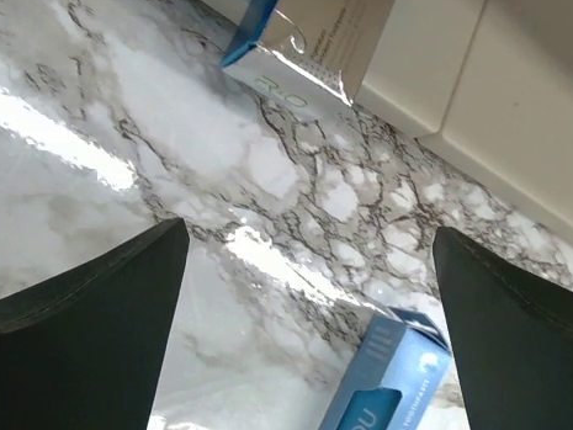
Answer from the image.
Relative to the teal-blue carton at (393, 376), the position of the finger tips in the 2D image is higher.
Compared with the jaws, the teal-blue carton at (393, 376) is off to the right.
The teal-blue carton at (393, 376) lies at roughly 242 mm from the camera.
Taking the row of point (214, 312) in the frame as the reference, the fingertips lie above it.
